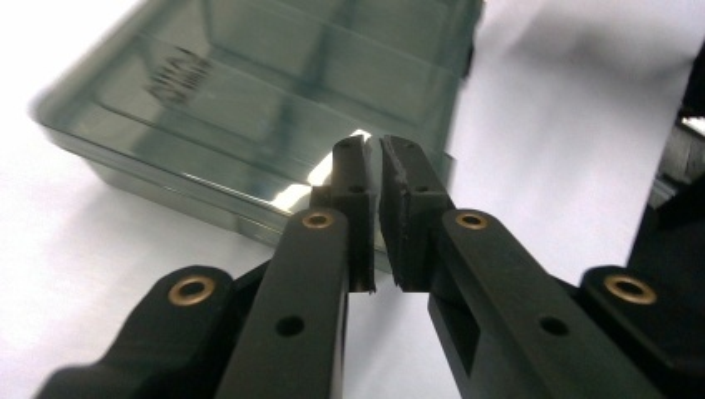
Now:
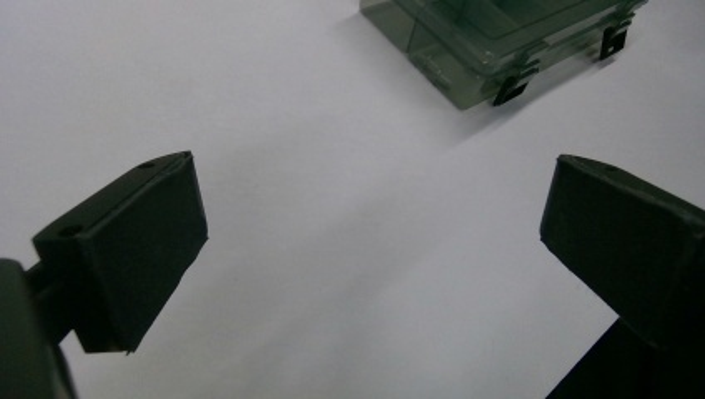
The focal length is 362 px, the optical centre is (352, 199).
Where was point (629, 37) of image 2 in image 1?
[475, 42]
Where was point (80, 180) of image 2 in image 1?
out of view
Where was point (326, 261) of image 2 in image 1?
out of view
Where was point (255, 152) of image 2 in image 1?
out of view
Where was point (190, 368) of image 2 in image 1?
out of view
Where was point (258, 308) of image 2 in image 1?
out of view
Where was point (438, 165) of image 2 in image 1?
hidden
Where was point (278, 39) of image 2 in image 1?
out of view
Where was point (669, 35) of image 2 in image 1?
[519, 32]
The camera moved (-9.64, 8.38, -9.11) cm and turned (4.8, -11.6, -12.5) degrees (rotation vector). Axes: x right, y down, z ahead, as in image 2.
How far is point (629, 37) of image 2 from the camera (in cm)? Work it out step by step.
In image 1: (475, 42)
Lens distortion: small
Without the rotation = (475, 42) rotated by (-4.8, 11.6, 12.5) degrees = (590, 103)
Shift in y = 103 − 37 = 66 px
Pixels from centre = 103 − 199 = -96 px
Depth = (focal length × move down − pixels from centre × move ahead) ÷ shift = (362 × 8.38 − (-96) × (-9.11)) ÷ 66 = (3033.56 − 874.56) ÷ 66 = 2159 ÷ 66 = 32.7 cm
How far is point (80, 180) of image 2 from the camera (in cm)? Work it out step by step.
In image 1: out of view, so can't triangulate
Depth ≈ 18.8 cm
